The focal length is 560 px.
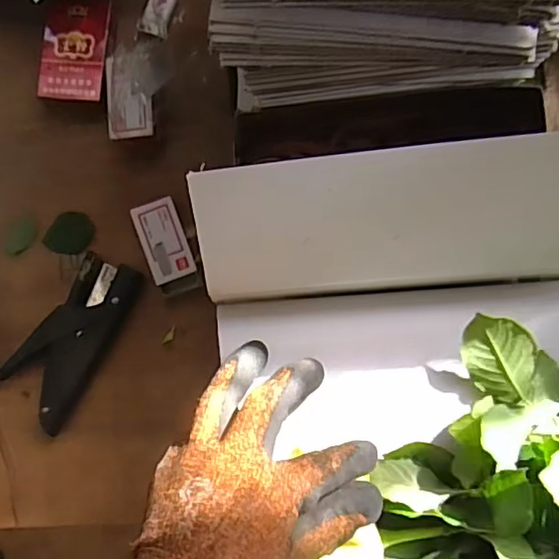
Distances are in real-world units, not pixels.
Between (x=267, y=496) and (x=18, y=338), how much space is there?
0.320m

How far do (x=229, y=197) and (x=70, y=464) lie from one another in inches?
12.45

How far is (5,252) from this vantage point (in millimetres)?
482

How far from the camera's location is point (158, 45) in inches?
18.76

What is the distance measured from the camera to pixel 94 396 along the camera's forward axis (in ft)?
1.497

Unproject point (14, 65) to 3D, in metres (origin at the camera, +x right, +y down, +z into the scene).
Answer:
(-0.236, -0.188, 0.498)

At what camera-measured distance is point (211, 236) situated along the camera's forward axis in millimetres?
284

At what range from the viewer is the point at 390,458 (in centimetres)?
32.4

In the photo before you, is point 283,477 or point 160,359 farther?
point 160,359

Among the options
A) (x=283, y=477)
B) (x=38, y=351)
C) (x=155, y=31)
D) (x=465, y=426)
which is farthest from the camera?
(x=155, y=31)

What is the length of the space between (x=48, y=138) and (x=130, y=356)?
20.5 centimetres

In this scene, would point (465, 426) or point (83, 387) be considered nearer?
point (465, 426)

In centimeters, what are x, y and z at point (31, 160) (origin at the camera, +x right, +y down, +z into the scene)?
(-22.1, -10.5, 49.0)

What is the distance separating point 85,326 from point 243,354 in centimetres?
19.9

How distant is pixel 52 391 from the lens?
17.52 inches

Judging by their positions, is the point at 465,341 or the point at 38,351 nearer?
the point at 465,341

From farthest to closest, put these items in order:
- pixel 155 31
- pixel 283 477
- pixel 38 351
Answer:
pixel 155 31 > pixel 38 351 > pixel 283 477

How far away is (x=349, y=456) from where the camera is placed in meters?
0.291

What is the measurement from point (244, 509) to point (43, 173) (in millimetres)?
369

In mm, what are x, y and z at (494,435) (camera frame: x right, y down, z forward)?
(109, 81, 295)

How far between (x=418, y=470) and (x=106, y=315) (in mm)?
274

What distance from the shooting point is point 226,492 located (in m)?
0.249

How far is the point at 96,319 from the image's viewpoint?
0.455 m
